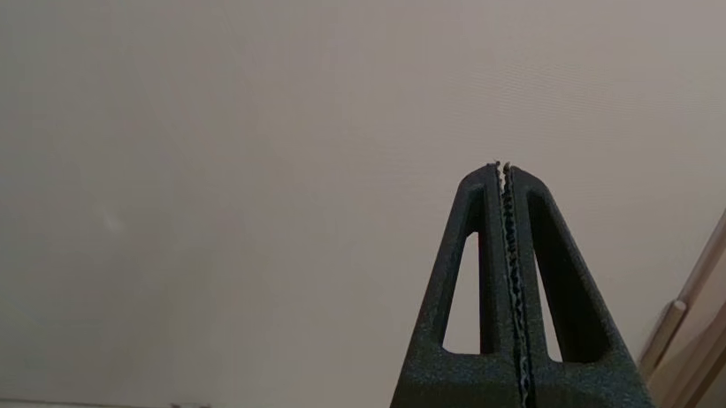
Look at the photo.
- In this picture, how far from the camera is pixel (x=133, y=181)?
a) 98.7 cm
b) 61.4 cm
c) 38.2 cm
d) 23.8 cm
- b
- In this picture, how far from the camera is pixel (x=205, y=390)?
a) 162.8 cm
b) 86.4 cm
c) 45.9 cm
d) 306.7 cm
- b
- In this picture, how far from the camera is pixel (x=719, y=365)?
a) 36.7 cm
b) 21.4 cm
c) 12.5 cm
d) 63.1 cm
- d
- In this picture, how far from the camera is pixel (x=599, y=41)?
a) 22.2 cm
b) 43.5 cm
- b
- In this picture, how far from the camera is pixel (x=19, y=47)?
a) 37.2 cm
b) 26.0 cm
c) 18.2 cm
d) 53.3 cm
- d
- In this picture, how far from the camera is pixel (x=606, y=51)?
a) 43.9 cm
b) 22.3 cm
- a
